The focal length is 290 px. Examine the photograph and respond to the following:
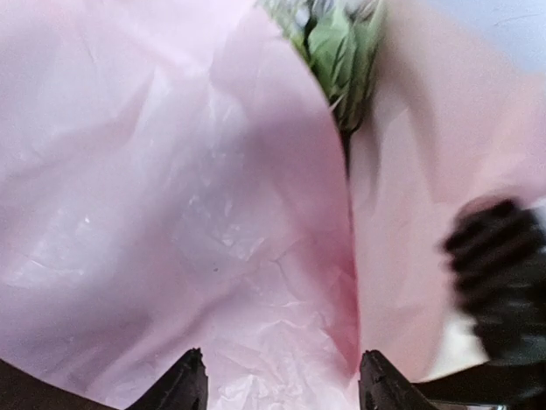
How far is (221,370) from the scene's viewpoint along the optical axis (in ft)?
0.458

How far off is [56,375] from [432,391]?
0.578ft

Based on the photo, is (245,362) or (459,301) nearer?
(459,301)

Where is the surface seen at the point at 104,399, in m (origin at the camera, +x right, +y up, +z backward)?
(-0.085, -0.096, -0.108)

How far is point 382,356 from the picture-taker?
3.18 inches

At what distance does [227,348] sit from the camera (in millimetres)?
145

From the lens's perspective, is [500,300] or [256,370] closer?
[500,300]

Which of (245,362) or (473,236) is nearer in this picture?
(473,236)

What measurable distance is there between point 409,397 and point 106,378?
137mm

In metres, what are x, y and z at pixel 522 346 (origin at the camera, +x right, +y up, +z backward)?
(0.045, -0.025, -0.035)

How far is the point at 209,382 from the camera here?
13.4cm

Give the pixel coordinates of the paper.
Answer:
(212, 222)

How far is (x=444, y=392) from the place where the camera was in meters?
0.093

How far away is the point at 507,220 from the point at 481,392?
8.6 centimetres

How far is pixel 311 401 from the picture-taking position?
14.8 cm

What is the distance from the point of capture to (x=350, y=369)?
164 mm

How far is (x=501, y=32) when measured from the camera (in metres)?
0.393
